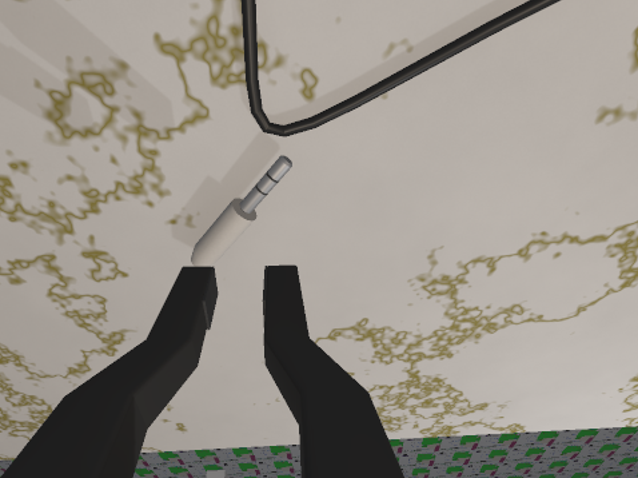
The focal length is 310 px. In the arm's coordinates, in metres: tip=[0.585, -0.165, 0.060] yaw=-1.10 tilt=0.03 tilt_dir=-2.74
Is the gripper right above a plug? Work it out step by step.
Plug: at (236, 216)
Going straight down, the gripper lands at: (249, 223)
Error right in the image ≈ -0.004 m
Error up in the image ≈ 0.005 m
Image right, in the arm's axes = (cos(yaw), sin(yaw)) = (cos(-1.10), sin(-1.10)) = (0.454, -0.891)
Image up, in the arm's axes = (-sin(yaw), cos(yaw)) = (0.891, 0.454)
Move = error right × image right + error up × image up = -0.004 × (0.454, -0.891) + 0.005 × (0.891, 0.454) = (0.003, 0.006) m
Target = tip + move = (0.585, -0.165) + (0.003, 0.006) = (0.588, -0.159) m
Length of the move = √(0.003² + 0.006²) = 0.007 m
Lined up (within 0.02 m)? 0.007 < 0.02, so yes
